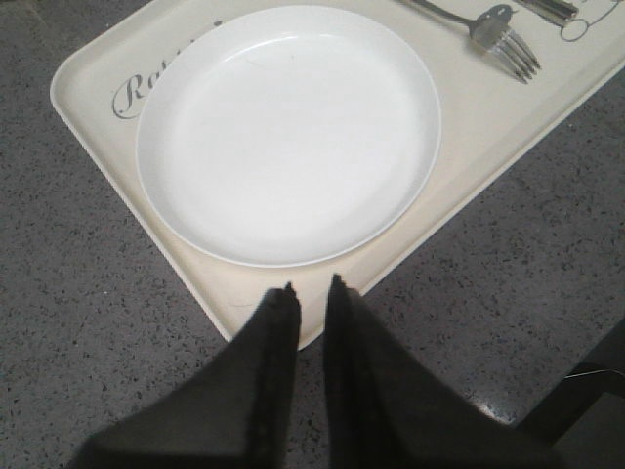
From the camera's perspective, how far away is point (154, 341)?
0.265 m

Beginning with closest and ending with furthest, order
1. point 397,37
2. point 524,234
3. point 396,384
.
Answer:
1. point 396,384
2. point 524,234
3. point 397,37

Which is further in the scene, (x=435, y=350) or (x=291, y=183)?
(x=291, y=183)

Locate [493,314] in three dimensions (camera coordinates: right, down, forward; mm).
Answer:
(93, 52, 250)

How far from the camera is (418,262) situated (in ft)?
0.871

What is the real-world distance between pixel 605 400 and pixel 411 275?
107mm

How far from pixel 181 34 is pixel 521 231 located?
10.65 inches

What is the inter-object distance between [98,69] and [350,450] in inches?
13.56

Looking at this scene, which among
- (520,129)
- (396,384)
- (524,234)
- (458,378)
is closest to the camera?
(396,384)

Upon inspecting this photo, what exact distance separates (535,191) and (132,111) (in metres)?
0.264

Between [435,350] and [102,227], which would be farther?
[102,227]

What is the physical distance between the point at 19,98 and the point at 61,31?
0.212ft

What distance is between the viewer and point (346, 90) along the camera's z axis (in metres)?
0.316

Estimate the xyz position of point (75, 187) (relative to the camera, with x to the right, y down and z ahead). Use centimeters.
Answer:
(-15.5, -1.7, 31.4)

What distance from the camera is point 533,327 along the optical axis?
0.244 m

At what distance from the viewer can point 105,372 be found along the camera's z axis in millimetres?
261

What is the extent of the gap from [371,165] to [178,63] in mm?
145

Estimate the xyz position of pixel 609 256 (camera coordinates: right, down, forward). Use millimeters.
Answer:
(156, 23, 254)

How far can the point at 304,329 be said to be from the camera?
0.255m

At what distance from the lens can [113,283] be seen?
0.926ft

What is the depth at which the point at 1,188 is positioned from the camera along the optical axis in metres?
0.321

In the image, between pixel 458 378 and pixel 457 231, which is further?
pixel 457 231

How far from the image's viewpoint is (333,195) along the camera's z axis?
286 millimetres
